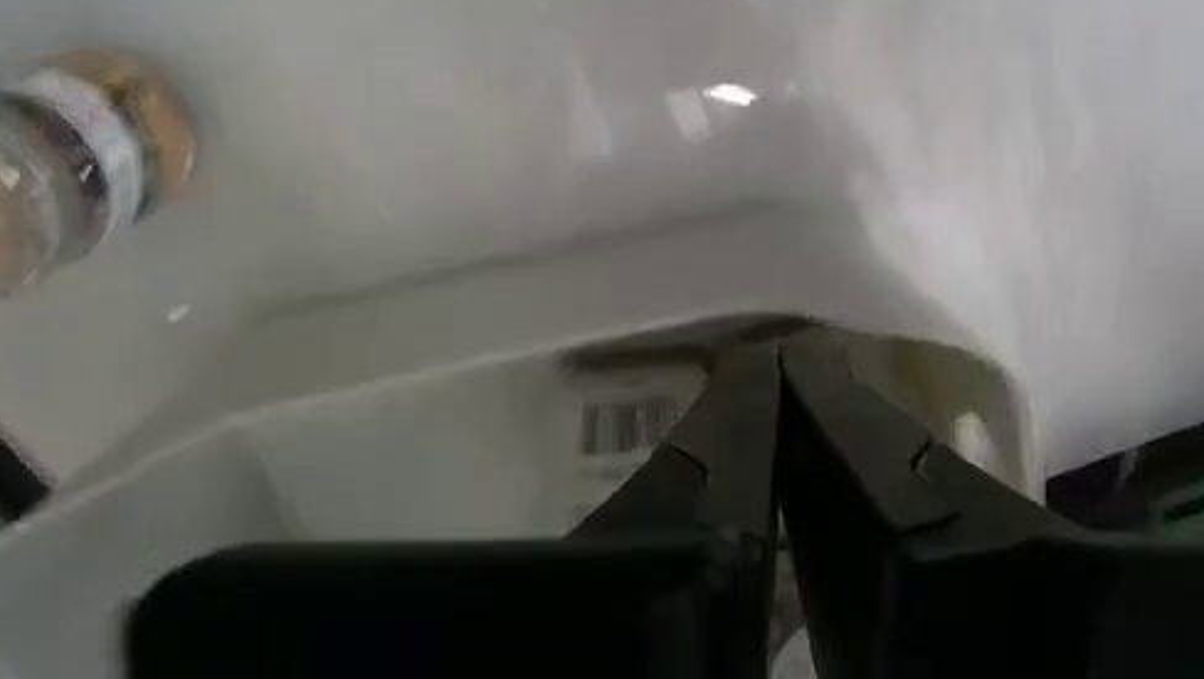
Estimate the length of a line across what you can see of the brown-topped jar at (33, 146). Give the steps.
Real size: about 3.8 cm
Endpoints: (18, 75), (59, 265)
Size in the image = sqrt((59 - 18)^2 + (265 - 75)^2) = 194 px
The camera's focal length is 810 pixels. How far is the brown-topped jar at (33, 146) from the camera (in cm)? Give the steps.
Distance = focal length * real size / size in the image = 810 * 3.8 / 194 = 15.9 cm
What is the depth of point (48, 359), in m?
0.218
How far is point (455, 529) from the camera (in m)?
0.247
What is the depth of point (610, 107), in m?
0.202
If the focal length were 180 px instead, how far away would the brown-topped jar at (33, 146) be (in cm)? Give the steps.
Distance = focal length * real size / size in the image = 180 * 3.8 / 194 = 3.5 cm
